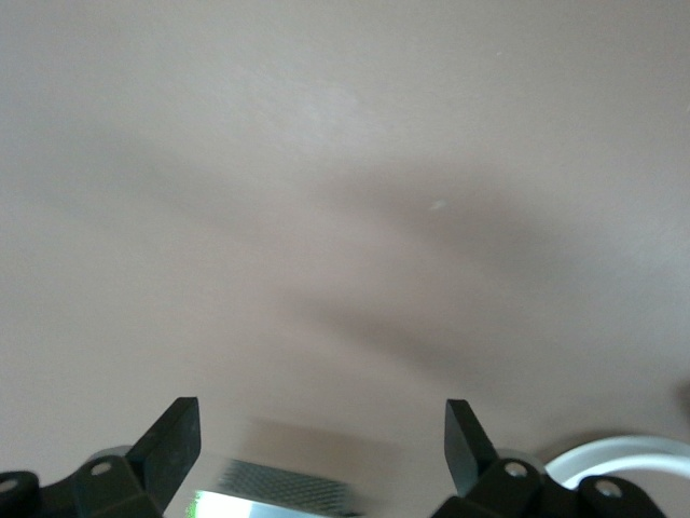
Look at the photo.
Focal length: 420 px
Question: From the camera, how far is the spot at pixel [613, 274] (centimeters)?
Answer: 29.1 centimeters

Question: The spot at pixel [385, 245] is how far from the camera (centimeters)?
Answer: 30.7 centimeters

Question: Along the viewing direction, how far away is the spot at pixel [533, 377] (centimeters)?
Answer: 31.5 centimeters

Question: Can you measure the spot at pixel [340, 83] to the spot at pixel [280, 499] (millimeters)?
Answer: 318 millimeters

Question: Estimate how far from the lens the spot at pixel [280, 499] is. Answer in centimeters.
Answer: 33.1 centimeters

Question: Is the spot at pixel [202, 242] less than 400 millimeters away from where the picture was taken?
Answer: Yes

